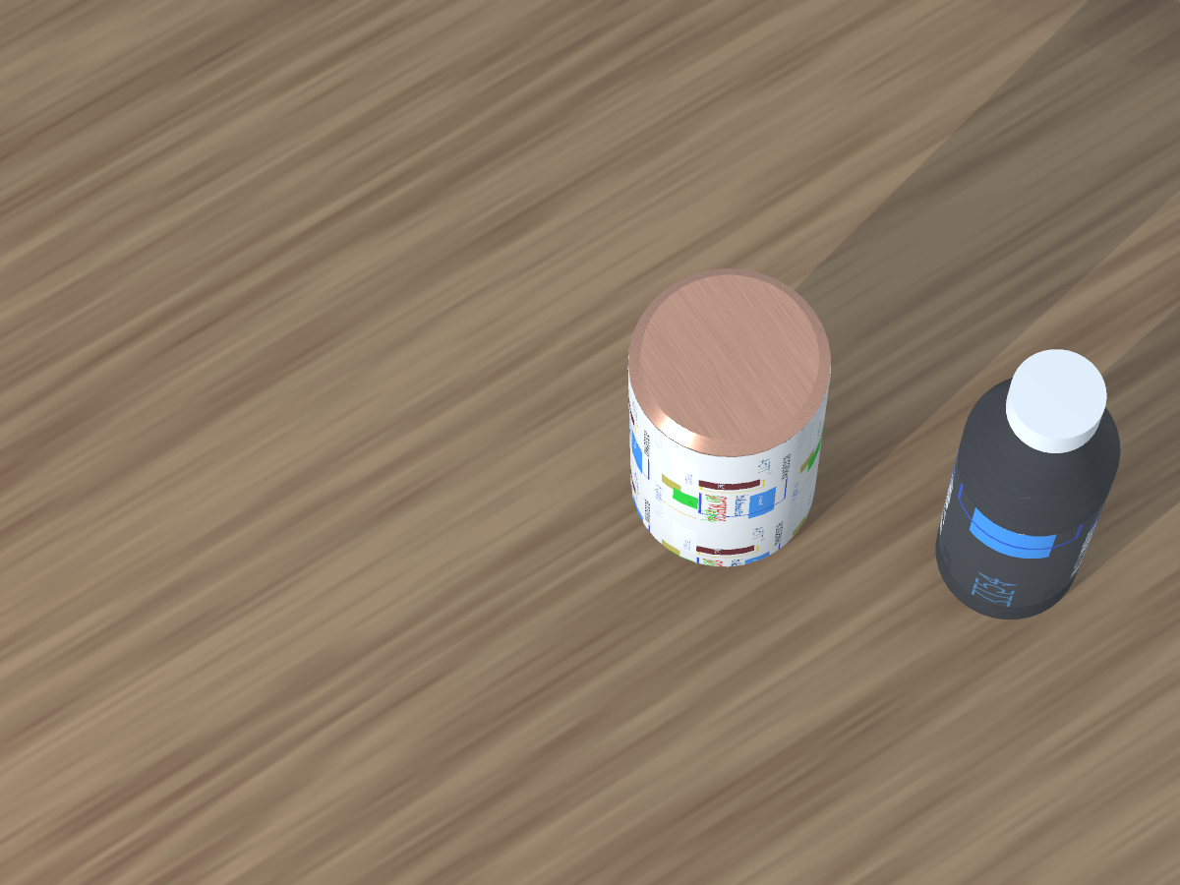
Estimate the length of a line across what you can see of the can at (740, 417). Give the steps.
Physical size ~ 6.4 cm
Endpoints: (629, 417), (824, 417)
Size in pixels = 824 - 629 = 195 px
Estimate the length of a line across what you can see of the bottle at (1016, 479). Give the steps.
Physical size ~ 5.0 cm
Endpoints: (955, 459), (1103, 508)
Size in pixels = sqrt((1103 - 955)**2 + (508 - 459)**2) = 156 px
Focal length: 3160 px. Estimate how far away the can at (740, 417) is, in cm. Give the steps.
Depth = focal length * physical size / size in pixels = 3160 * 6.4 / 195 = 103.7 cm
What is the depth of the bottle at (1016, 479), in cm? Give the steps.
Depth = focal length * physical size / size in pixels = 3160 * 5.0 / 156 = 101.3 cm
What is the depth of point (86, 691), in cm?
111.6
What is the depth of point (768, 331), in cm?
102.7
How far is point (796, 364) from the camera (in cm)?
102.3
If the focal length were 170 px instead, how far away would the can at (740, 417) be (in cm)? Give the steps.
Depth = focal length * physical size / size in pixels = 170 * 6.4 / 195 = 5.6 cm
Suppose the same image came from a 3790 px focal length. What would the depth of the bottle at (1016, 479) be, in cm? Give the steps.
Depth = focal length * physical size / size in pixels = 3790 * 5.0 / 156 = 121.5 cm
